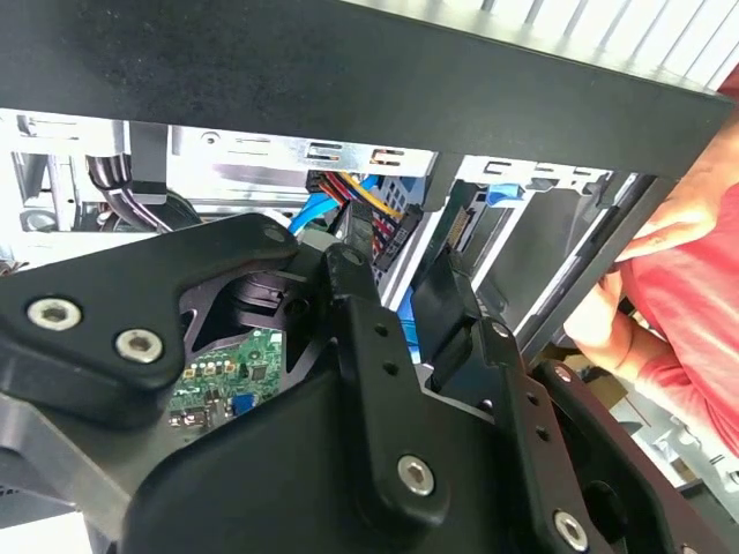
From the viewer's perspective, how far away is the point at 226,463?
0.209 ft

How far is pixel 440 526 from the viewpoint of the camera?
6.7 centimetres

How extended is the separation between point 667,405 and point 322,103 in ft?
2.72

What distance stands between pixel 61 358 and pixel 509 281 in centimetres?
28.0

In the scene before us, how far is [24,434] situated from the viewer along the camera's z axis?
0.07m

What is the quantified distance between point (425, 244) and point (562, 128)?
0.263 ft

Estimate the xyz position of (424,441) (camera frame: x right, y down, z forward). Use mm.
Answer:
(9, 27, 73)

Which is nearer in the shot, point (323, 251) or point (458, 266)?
point (323, 251)

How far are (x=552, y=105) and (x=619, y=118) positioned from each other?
0.115 feet

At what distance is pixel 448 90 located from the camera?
136 mm

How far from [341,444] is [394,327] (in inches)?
1.19

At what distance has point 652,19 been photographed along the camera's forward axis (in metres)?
0.36

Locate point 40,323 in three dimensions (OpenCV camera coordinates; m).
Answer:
(-0.047, 0.007, 0.065)

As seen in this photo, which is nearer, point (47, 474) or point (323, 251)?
point (47, 474)

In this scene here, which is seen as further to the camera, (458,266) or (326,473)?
(458,266)

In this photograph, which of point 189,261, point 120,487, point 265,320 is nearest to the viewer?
point 120,487

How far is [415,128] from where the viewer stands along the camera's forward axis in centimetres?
14.1

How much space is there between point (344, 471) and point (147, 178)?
98mm

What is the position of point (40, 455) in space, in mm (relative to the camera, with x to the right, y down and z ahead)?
(-48, 27, 66)

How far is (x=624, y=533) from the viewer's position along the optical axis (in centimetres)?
9.0

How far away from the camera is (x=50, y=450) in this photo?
0.07 m

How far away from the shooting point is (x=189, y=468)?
6.1 centimetres

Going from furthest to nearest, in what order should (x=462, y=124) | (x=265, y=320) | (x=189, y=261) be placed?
(x=462, y=124)
(x=265, y=320)
(x=189, y=261)
